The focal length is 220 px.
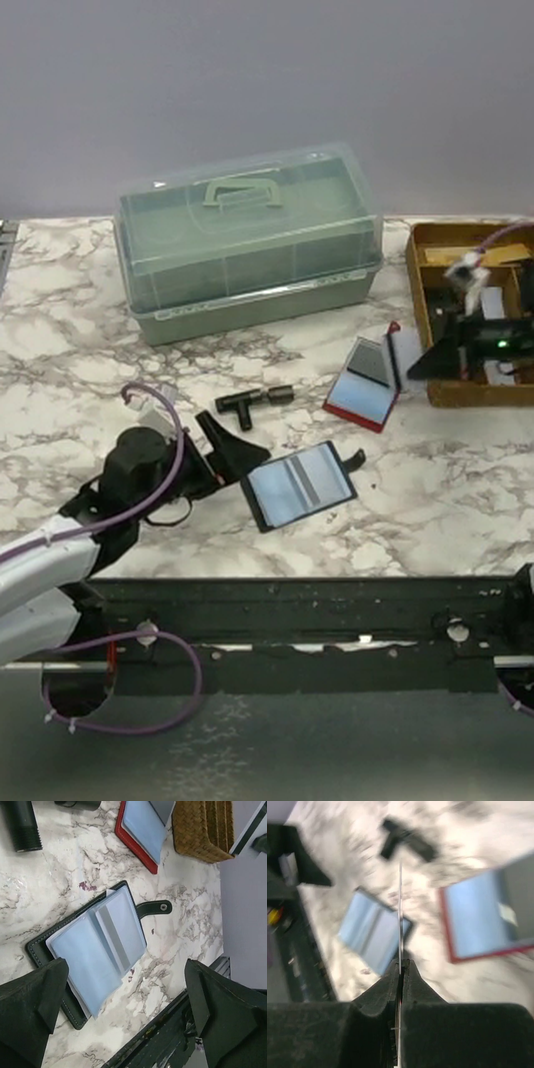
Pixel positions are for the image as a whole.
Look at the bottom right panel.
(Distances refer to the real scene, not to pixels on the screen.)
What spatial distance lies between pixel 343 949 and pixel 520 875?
1.058 feet

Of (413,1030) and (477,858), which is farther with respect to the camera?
(477,858)

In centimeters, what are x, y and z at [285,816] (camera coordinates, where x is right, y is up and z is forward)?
(-36.7, 37.4, 71.3)

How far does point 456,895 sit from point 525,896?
82 mm

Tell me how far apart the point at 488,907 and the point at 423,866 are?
4.99 inches

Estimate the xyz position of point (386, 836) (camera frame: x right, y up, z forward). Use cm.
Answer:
(-2.2, 15.7, 35.2)

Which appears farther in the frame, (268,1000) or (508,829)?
(268,1000)

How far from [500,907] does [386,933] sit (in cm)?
17.2

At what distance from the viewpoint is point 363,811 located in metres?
0.44

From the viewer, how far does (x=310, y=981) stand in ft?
1.58

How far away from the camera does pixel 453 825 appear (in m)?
0.30

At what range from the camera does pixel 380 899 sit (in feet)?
1.23

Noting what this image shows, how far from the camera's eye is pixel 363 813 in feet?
1.44

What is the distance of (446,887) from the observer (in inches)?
11.53

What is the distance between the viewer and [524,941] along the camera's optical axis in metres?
0.21

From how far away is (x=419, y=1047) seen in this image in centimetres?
2.9

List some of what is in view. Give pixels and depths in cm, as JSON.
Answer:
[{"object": "thin credit card", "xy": [400, 907], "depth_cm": 34.3}, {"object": "black holder", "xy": [415, 843], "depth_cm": 30.8}]

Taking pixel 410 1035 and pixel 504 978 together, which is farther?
pixel 504 978
